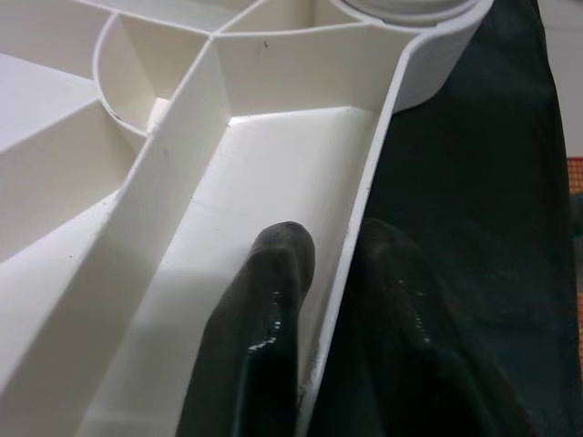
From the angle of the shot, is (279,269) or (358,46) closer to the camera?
(279,269)

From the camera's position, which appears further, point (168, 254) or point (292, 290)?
point (168, 254)

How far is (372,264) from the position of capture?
2.83 inches

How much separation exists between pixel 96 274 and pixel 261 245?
4.9cm

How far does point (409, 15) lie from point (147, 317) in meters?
0.125

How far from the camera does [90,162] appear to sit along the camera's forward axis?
125 mm

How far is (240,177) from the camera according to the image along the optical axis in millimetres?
142

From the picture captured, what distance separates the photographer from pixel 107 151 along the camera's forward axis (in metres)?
0.126

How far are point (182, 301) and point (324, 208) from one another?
0.180ft

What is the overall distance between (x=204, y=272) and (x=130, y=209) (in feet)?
0.104

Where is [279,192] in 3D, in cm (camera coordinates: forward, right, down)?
(13.6, -0.7, -0.9)

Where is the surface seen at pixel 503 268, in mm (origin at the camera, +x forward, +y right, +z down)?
(123, 68, 16)

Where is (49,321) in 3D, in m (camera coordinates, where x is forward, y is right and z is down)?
(0.084, -0.057, 0.024)

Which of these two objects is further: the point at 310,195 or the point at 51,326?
the point at 310,195

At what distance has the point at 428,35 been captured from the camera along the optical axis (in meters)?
0.111

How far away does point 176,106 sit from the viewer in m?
0.118

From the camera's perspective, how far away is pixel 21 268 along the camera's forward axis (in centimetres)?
12.5

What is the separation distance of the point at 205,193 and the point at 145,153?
0.035 metres

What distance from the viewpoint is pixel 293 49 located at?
0.129 m

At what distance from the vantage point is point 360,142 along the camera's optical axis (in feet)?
0.442
